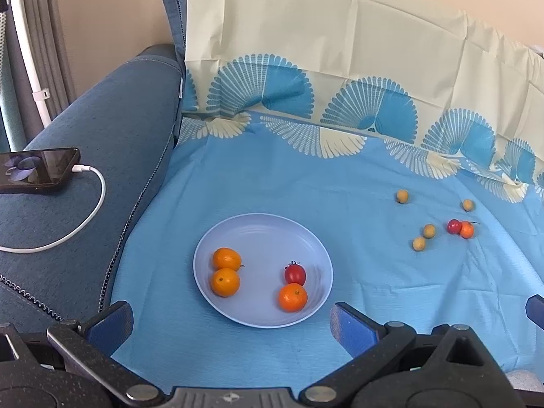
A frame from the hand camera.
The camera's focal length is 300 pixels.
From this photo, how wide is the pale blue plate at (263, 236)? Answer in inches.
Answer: 7.6 inches
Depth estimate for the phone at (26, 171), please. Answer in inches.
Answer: 11.9 inches
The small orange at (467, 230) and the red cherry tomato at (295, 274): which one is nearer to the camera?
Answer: The red cherry tomato
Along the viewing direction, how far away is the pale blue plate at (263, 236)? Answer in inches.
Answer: 18.2 inches
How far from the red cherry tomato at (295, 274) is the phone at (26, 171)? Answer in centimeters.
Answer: 37.3 centimeters
